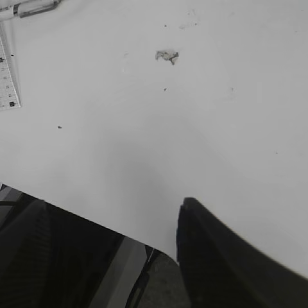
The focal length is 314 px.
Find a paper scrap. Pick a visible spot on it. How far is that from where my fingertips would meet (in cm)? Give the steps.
Where the fingertips would meet: at (111, 207), depth ≈ 12.1 cm
Paper scrap: at (166, 56), depth ≈ 33.4 cm
Forward = object depth - fingertip depth = 33.4 - 12.1 = 21.3 cm
Right of the fingertips ≈ 5.6 cm
Down from the fingertips ≈ -11.6 cm
Straight-line distance = √(forward² + right² + down²) = √(21.3² + 5.6² + (-11.6)²) = 24.9 cm
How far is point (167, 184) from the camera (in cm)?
34.6
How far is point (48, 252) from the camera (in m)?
0.115
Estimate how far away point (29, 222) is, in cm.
9.7
